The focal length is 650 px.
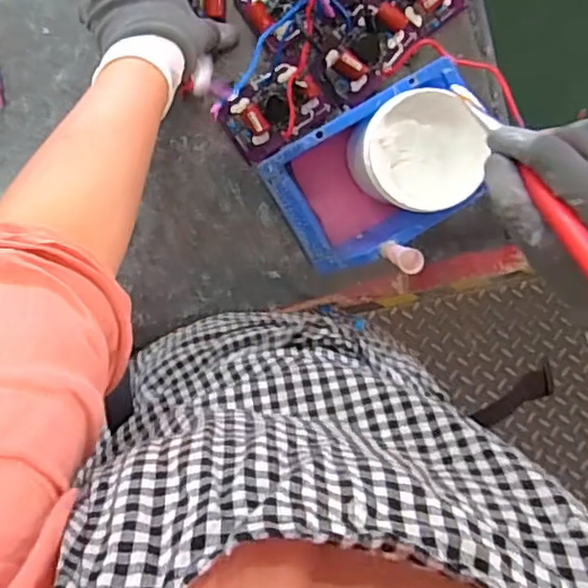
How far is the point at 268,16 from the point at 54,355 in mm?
378

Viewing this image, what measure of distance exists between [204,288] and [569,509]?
15.16 inches

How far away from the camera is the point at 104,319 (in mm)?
346

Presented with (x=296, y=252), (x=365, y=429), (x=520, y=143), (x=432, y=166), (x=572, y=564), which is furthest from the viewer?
(x=296, y=252)

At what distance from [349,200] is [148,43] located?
0.244m

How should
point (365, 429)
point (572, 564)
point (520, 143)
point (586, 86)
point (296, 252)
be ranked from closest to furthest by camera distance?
point (572, 564) < point (365, 429) < point (520, 143) < point (296, 252) < point (586, 86)

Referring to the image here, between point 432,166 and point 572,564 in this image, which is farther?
point 432,166

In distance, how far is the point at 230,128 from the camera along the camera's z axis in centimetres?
57.5

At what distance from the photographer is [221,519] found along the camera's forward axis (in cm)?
22.6

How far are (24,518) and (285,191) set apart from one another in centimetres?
38.4

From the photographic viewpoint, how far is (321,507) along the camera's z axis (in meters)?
0.233

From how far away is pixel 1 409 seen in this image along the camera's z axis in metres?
0.241

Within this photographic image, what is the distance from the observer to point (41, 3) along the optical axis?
0.544 meters

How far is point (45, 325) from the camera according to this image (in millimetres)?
291

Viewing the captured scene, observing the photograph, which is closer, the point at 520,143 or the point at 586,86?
the point at 520,143

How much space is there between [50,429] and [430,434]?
0.582 feet

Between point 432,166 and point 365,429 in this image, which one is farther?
point 432,166

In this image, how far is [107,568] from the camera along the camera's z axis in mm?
216

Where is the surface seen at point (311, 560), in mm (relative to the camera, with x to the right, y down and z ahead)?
(4, 85, 236)

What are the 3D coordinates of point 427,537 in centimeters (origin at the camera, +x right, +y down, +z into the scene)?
(4.3, 7.7, 23.9)

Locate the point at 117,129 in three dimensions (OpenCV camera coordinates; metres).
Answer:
(-0.111, -0.103, 0.386)

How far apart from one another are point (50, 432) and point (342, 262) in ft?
1.120

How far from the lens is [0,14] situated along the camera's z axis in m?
0.542
